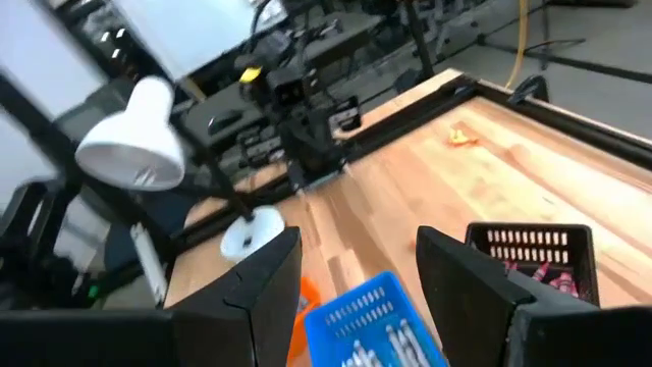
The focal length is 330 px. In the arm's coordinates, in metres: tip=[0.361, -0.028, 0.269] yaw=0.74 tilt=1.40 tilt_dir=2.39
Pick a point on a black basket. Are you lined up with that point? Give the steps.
Black basket: pixel (530, 250)
Spot straight below the gripper: below the image
Offset right in the image ≈ 0.108 m
Offset up in the image ≈ 0.180 m
Image right, in the arm's axes = (cos(yaw), sin(yaw)) = (cos(0.74), sin(0.74)) = (0.738, 0.674)
Image up, in the arm's axes = (-sin(yaw), cos(yaw)) = (-0.674, 0.738)
Move = offset right × image right + offset up × image up = 0.108 × (0.738, 0.674) + 0.180 × (-0.674, 0.738) = (-0.042, 0.206) m
Goal = tip + move = (0.361, -0.028) + (-0.042, 0.206) = (0.319, 0.178) m
Distance to move = √((-0.042)² + 0.206²) = 0.210 m
Lined up (within 0.02 m)? 0.210 ≥ 0.02, so no
